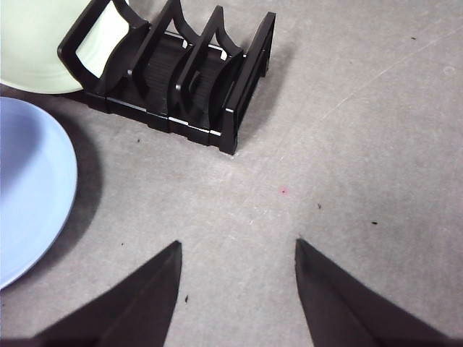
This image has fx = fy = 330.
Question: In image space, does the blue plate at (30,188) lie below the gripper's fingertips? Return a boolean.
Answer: False

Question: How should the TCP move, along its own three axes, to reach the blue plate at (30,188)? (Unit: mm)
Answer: 201 to the left, then 57 down, then 186 forward

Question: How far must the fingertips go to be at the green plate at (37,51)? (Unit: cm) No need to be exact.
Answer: 32

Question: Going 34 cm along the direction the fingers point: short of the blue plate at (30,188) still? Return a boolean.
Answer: False

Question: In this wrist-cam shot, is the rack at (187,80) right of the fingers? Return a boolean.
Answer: False

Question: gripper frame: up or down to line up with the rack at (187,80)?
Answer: up

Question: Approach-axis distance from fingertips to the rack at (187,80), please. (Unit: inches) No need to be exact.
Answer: 7

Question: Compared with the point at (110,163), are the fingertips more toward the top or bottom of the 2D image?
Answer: Bottom

